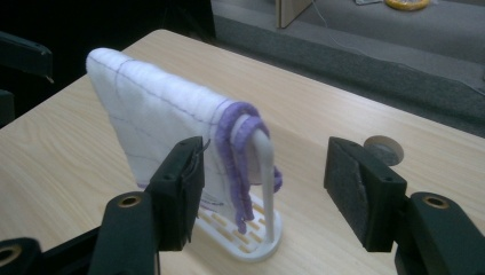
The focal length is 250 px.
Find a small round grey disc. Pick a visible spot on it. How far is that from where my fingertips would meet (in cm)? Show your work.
Where the fingertips would meet: at (261, 152), depth: about 11.2 cm
Small round grey disc: at (383, 150), depth: about 34.0 cm
Ahead = object depth - fingertip depth = 34.0 - 11.2 = 22.8 cm
Right of the fingertips: about 18.6 cm
Down from the fingertips: about 1.2 cm
Straight-line distance = sqrt(ahead^2 + right^2 + down^2) = sqrt(22.8^2 + 18.6^2 + 1.2^2) = 29.4 cm
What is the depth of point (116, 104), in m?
0.182
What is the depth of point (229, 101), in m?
0.127
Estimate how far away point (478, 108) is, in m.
1.141
